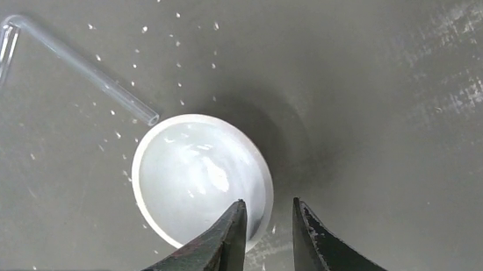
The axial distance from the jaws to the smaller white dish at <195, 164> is 2 cm.
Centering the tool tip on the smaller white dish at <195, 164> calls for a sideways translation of 3 cm to the left.
